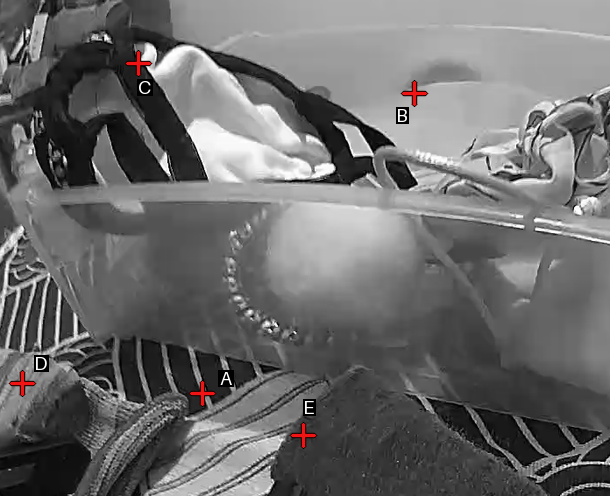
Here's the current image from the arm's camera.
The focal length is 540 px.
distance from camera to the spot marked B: 26 centimeters
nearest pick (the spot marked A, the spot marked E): the spot marked E
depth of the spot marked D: 15 centimeters
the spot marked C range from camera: 19 centimeters
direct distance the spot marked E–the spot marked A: 7 centimeters
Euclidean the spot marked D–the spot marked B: 21 centimeters
